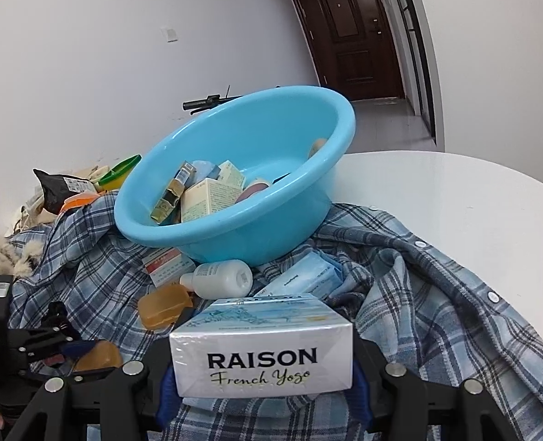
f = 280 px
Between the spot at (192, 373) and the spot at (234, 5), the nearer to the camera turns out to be the spot at (192, 373).
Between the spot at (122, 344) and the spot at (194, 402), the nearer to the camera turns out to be the spot at (194, 402).
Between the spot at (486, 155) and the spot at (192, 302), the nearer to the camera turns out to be the spot at (192, 302).
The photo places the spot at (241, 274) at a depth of 26 centimetres.
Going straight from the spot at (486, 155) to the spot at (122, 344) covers 180 centimetres.
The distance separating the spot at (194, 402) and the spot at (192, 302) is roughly 13 centimetres.
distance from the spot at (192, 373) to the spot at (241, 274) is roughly 19 centimetres
